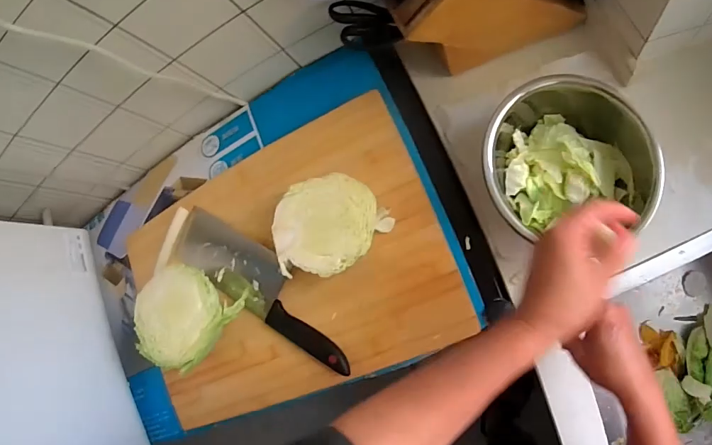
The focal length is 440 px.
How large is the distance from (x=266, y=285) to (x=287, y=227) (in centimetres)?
9.8

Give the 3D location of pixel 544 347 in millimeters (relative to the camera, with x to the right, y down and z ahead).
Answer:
(129, 83, 270)

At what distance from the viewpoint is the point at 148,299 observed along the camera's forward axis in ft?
1.691

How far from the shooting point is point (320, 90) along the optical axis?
0.562 m

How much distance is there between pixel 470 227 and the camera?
1.657ft

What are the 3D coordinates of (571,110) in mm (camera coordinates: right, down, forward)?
(266, -148, 490)

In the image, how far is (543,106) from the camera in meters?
0.500

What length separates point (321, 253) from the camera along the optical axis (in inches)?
18.12

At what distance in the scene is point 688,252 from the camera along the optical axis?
425mm

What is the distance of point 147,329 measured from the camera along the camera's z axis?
50.2 centimetres

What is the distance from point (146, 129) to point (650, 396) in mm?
671

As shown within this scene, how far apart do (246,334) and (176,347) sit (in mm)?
94

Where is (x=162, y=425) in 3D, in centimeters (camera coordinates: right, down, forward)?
(-30.7, 30.3, 57.5)

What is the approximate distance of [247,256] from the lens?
54.3 cm

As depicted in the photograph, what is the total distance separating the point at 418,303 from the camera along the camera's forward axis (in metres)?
0.470

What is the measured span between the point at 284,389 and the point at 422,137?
0.356m
